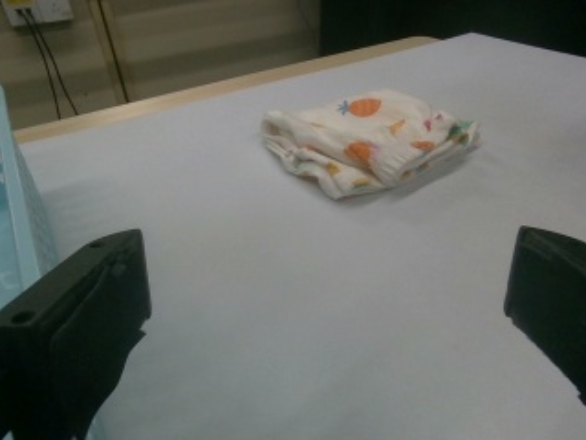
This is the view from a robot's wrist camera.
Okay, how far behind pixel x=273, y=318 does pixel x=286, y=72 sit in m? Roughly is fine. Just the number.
0.37
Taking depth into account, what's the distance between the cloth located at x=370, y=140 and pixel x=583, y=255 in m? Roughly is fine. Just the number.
0.22
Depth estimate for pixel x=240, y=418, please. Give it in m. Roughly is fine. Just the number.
0.16
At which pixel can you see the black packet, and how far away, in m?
Not in frame
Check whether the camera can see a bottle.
No
